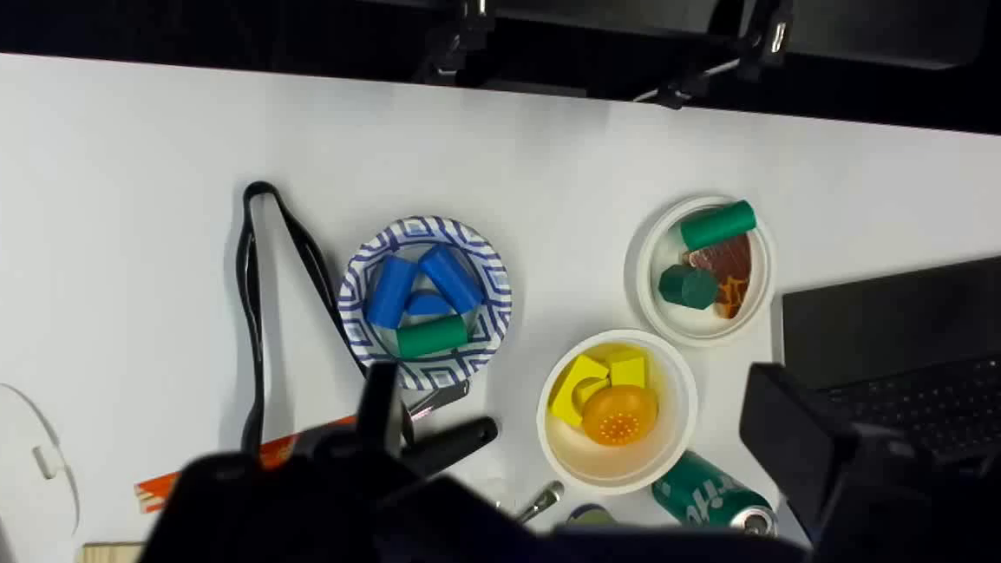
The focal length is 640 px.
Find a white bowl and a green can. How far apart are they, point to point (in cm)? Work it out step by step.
White bowl: at (609, 471), depth ≈ 60.4 cm
Green can: at (702, 495), depth ≈ 57.7 cm
Difference across the image ≈ 7.9 cm
Depth difference = 60.4 - 57.7 = 2.7 cm
Total distance = √(difference across the image² + depth difference²) = √(7.9² + 2.7²) = 8.3 cm
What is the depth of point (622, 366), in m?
0.583
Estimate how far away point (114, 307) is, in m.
0.534
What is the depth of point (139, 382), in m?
0.547
